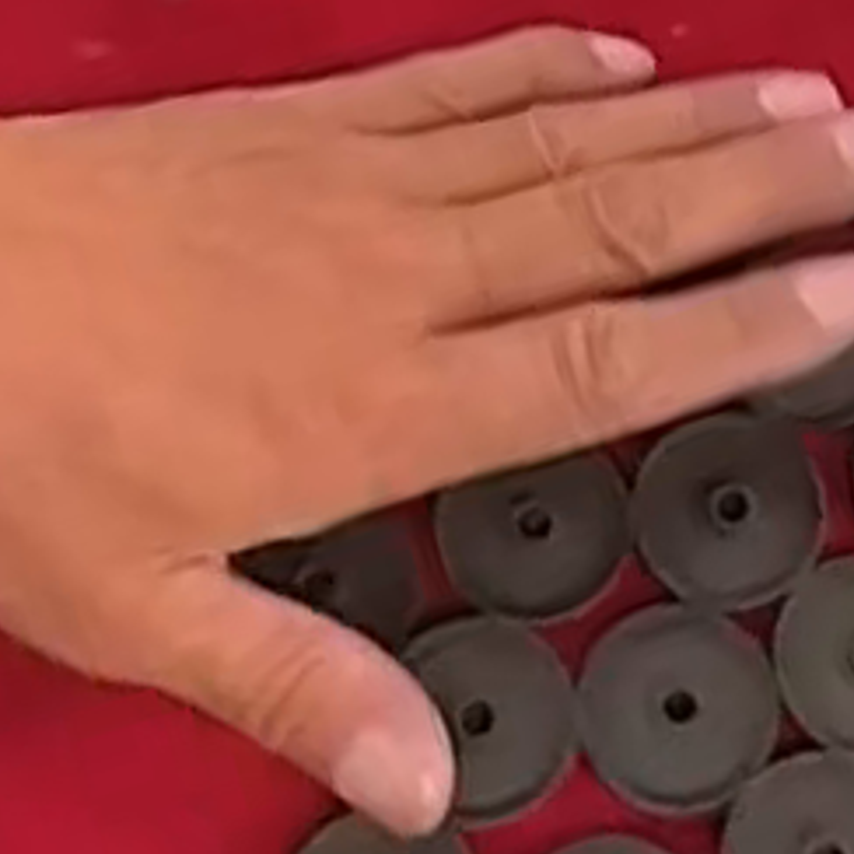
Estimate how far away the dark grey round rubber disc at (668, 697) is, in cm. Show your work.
Edges: (676, 605), (676, 816)
Physical size: about 3.6 cm
Size in the image = 816 - 605 = 211 px
Focal length: about 2070 px
Distance = focal length * physical size / size in the image = 2070 * 3.6 / 211 = 35.3 cm
